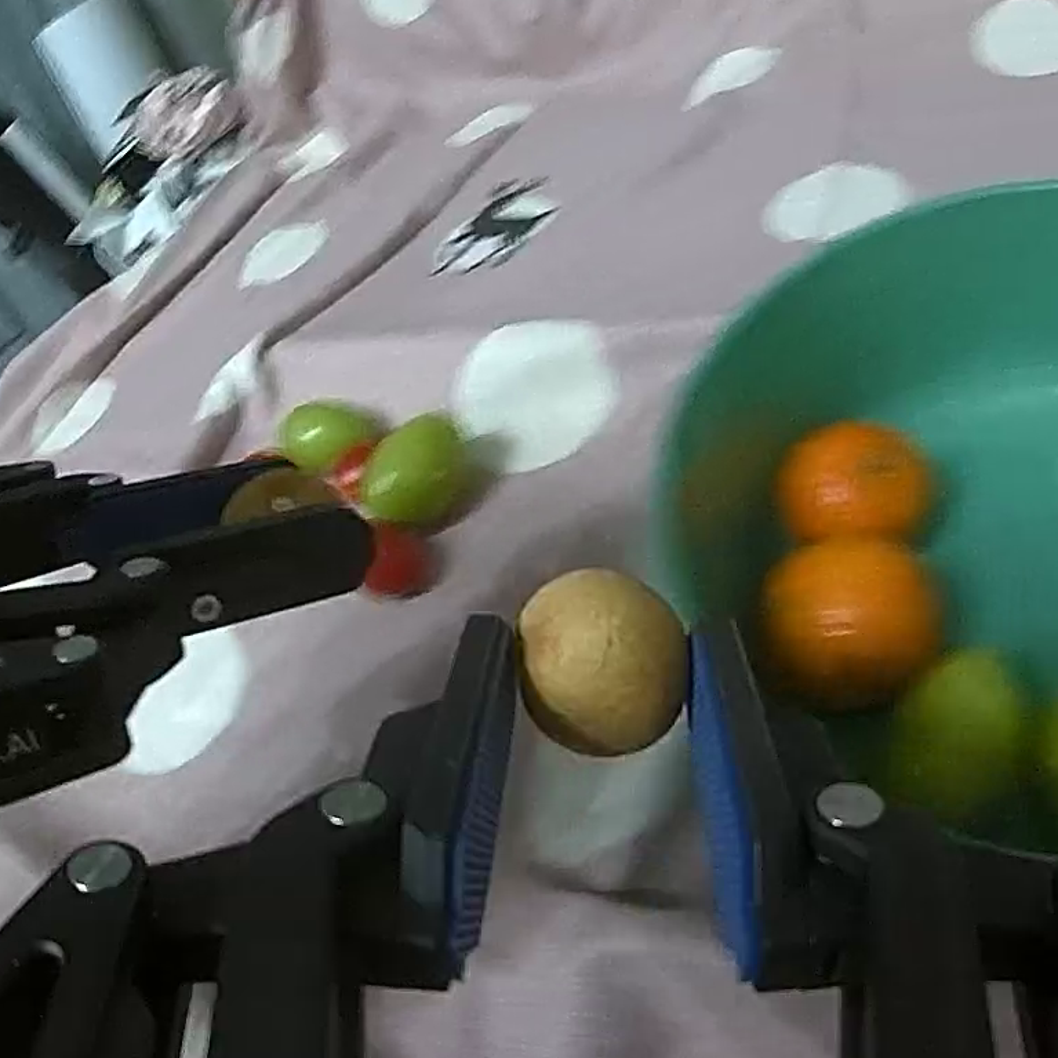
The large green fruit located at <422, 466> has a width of 3.9cm.
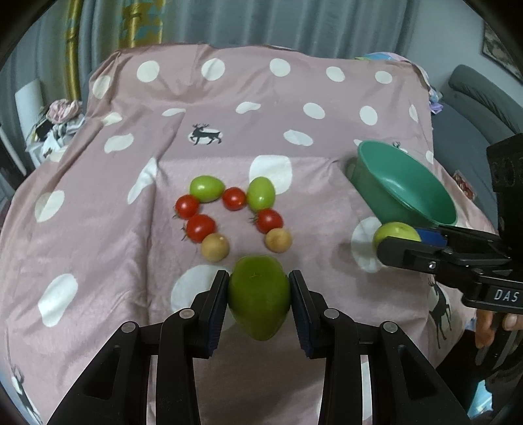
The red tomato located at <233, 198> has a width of 2.8cm.
